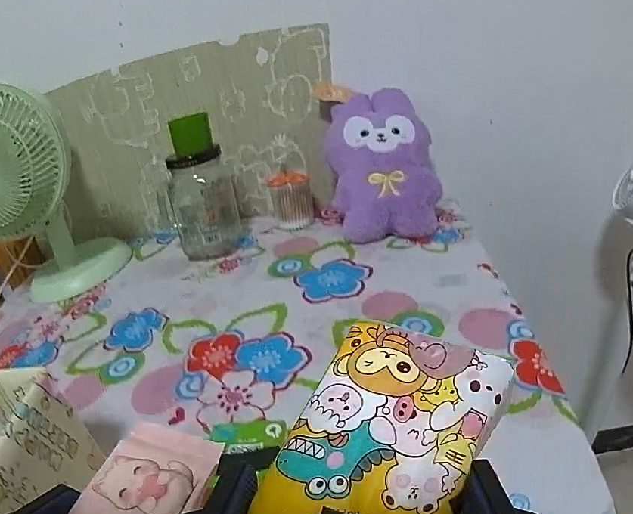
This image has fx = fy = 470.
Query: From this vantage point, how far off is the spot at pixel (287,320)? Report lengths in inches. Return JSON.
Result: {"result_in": 17.4}
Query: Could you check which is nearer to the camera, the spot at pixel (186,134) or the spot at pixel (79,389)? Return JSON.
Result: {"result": "spot at pixel (79,389)"}
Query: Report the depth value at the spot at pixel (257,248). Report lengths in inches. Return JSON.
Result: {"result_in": 24.0}
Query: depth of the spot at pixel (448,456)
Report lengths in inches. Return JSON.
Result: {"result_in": 3.9}
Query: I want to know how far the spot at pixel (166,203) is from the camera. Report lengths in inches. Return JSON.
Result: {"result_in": 28.5}
